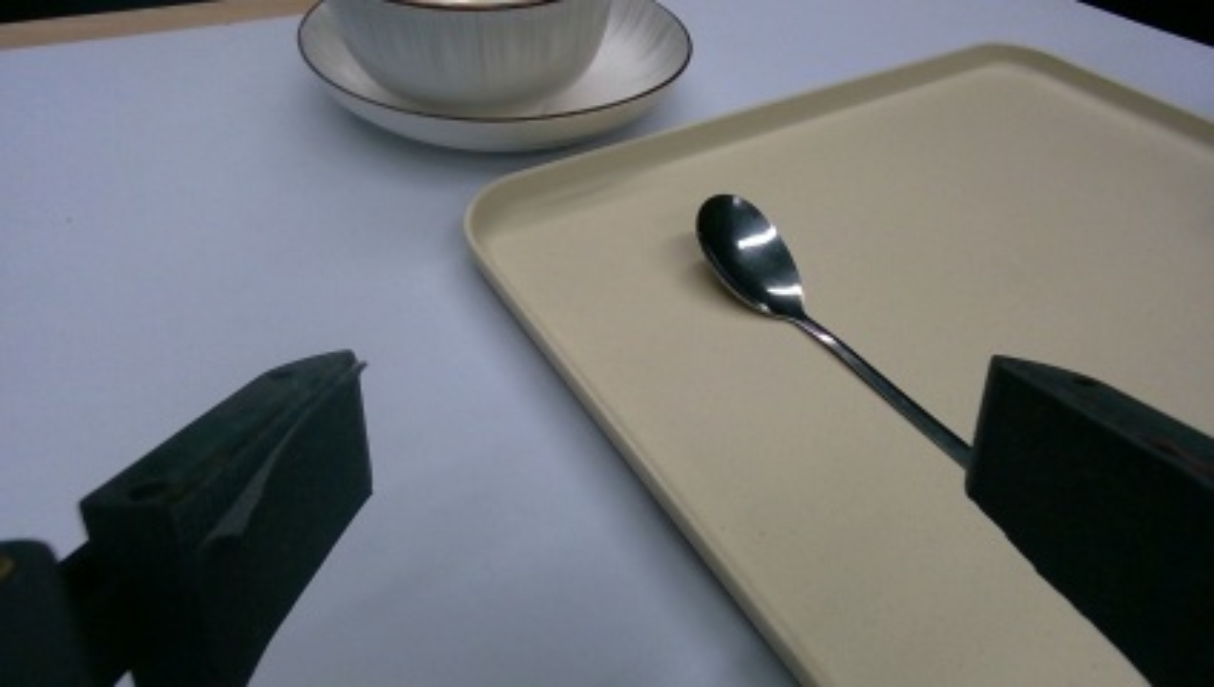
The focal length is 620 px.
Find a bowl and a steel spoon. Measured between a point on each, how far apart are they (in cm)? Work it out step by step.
Bowl: at (465, 52), depth ~ 21.7 cm
Steel spoon: at (743, 247), depth ~ 22.4 cm
Difference across the image ~ 12.0 cm
Depth difference = 22.4 - 21.7 = 0.7 cm
Total distance = sqrt(difference across the image**2 + depth difference**2) = sqrt(12.0**2 + 0.7**2) = 12.0 cm
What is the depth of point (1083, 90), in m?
0.357
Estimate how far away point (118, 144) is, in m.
0.260
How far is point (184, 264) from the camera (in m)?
0.216
